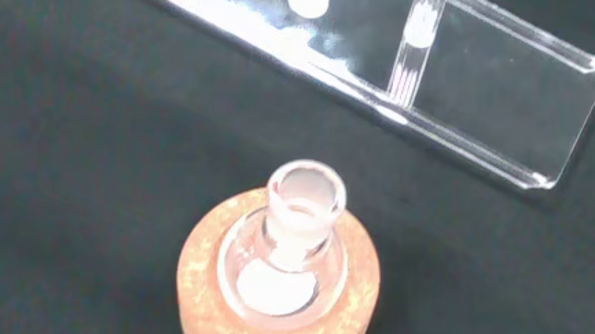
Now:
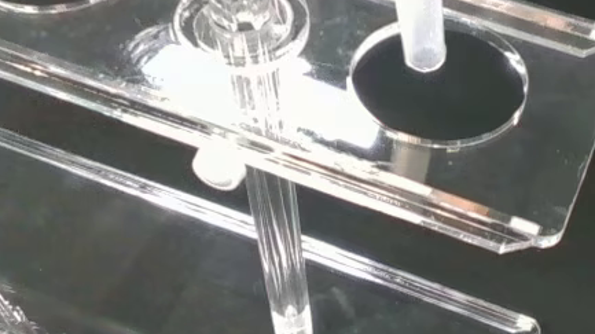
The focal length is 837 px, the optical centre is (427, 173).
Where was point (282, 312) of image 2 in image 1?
[425, 4]
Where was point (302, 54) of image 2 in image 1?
out of view
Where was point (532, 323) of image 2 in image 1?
out of view
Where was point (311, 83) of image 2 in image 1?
out of view
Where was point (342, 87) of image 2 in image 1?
out of view
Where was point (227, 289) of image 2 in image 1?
out of view
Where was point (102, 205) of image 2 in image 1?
out of view
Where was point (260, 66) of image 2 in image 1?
out of view
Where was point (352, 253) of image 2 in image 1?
out of view
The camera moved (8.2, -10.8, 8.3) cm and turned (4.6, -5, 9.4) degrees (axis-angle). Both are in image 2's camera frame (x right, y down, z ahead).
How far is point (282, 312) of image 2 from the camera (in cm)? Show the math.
Same point in image 1: (425, 4)
Lens distortion: small
With the camera's turn undone = (425, 4) rotated by (-4.6, 5, -9.4) degrees = (476, 69)
Parallax in y = 69 - 312 = -243 px
Pixels from centre = 69 - 173 = -104 px
Depth = (focal length × move down - pixels from centre × move ahead) / parallax = (837 × (-10.8) - (-104) × 8.3) / (-243) = (-9039.6 - (-863.2)) / (-243) = -8176.4 / (-243) = 33.6 cm
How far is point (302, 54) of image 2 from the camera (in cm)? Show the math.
Same point in image 1: out of view, so can't triangulate
Depth ≈ 21.9 cm
